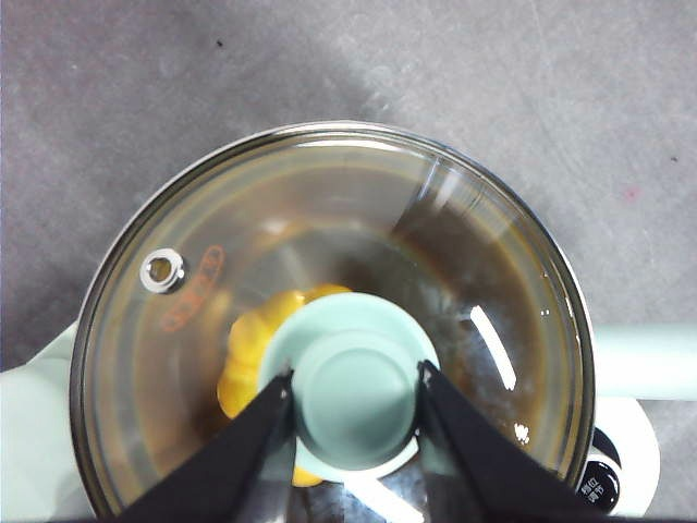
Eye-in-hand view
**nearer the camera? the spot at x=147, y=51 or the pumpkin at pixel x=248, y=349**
The pumpkin at pixel x=248, y=349 is closer to the camera.

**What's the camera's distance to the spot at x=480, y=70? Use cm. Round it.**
31 centimeters from the camera.

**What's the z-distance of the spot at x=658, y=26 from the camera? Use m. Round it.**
The spot at x=658, y=26 sits about 0.32 meters away.

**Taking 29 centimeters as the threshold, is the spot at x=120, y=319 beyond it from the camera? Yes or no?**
no

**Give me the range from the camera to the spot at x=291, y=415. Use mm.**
Roughly 110 millimeters.

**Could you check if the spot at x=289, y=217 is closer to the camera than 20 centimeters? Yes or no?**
yes

